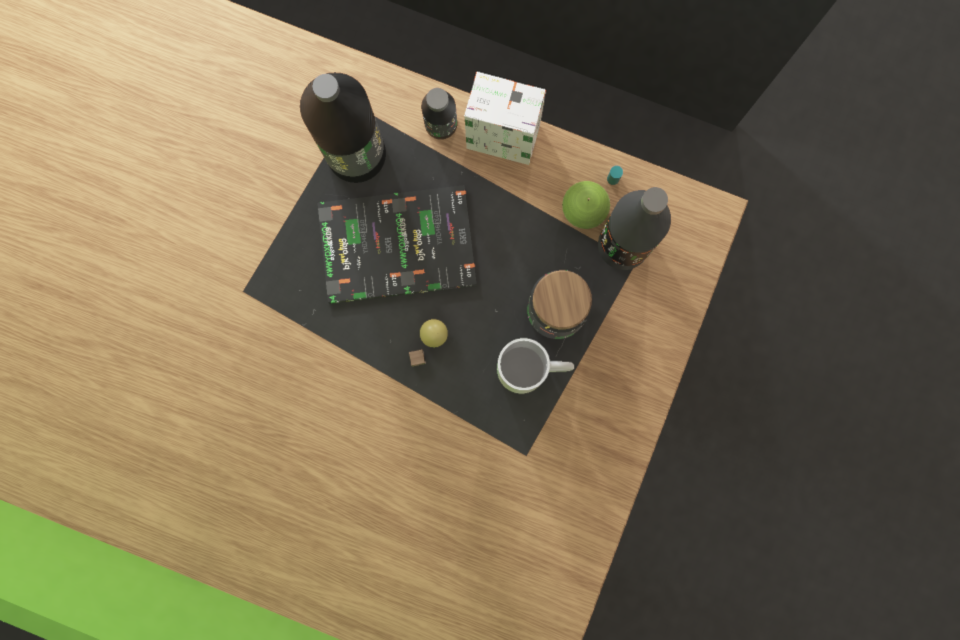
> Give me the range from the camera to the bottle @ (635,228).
1.37 meters.
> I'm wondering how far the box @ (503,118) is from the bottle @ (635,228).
0.24 meters.
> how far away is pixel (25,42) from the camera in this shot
1.63 meters.
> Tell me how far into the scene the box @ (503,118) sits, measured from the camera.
1.45 meters.
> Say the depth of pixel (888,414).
2.19 meters.
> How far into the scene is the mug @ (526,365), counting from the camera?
1.57 meters.
